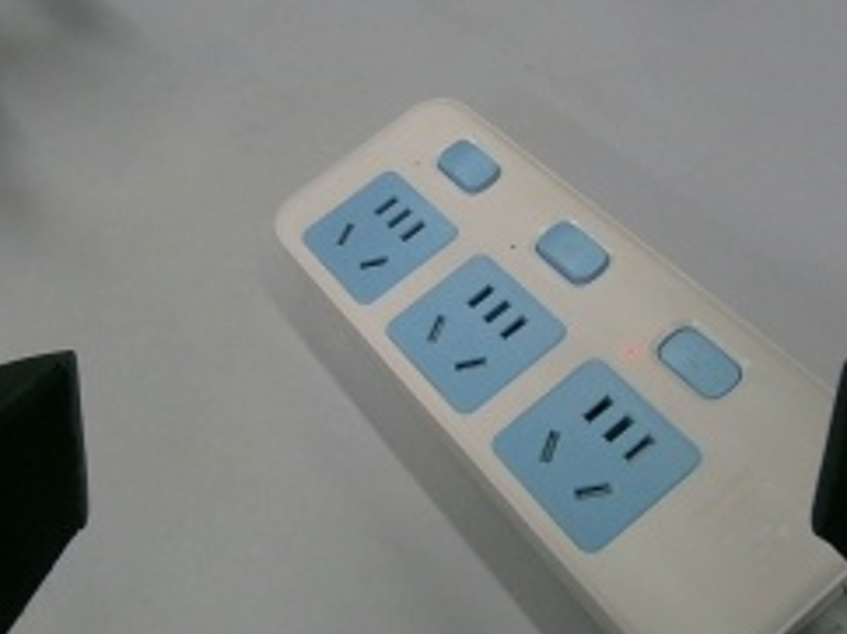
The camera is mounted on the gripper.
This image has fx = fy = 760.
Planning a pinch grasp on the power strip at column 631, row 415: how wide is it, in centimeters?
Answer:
7.0 cm
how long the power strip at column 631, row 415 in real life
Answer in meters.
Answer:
0.164 m
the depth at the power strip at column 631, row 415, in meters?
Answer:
0.173 m
